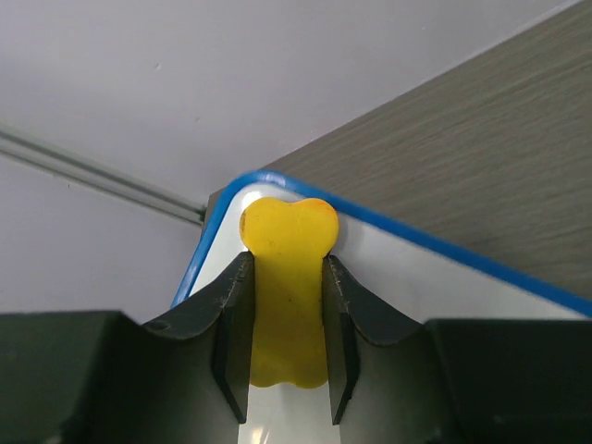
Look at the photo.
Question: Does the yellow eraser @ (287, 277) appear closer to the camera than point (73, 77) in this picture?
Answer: Yes

